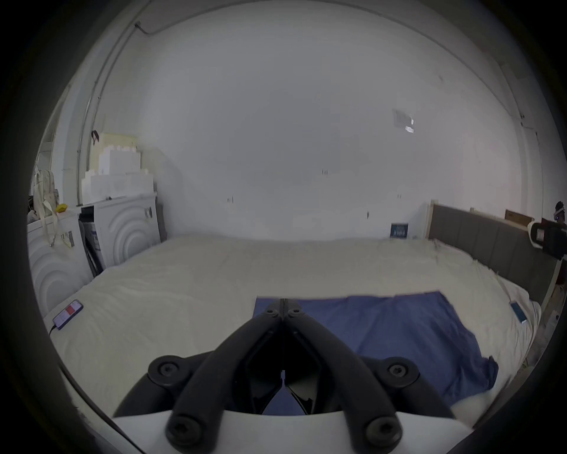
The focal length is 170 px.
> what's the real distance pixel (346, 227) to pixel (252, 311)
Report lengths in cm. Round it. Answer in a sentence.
It's about 91 cm.
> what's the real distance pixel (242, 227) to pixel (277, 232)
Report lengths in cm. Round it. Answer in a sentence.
It's about 25 cm.
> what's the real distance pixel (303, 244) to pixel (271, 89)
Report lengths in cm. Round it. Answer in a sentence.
It's about 109 cm.
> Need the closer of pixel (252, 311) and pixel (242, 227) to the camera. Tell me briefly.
Going with pixel (252, 311).
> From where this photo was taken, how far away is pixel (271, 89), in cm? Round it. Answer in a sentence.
I'd say 91 cm.
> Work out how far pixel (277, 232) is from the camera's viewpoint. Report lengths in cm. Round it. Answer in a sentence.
It's about 115 cm away.
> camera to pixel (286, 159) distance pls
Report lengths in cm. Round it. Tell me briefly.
Close to 104 cm.
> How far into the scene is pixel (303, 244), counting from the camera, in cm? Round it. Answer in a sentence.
Its depth is about 102 cm.
